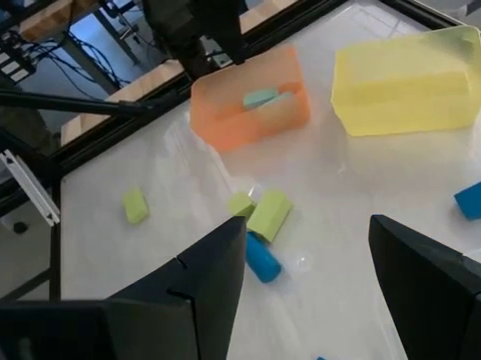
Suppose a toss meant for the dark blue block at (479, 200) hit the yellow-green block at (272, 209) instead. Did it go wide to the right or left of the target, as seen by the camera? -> left
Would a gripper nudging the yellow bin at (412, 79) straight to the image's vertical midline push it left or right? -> left
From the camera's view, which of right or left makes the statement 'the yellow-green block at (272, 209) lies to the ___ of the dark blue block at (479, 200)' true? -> left
